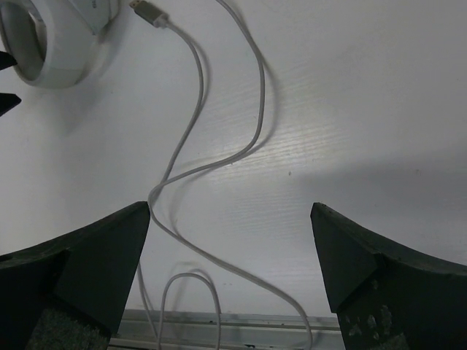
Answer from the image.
Question: is the padded ear cup at [18, 25] too far away for the fingertips if they can only reach 900 mm? Answer yes or no.
Answer: no

Question: Horizontally, is the gripper to the left or right of the headphones at [55, 23] in the frame?
Answer: right

Question: Would a 100 mm advance of the gripper push its fingertips past the spot where they're even with the headphones at [55, 23]? Answer yes or no.
Answer: no

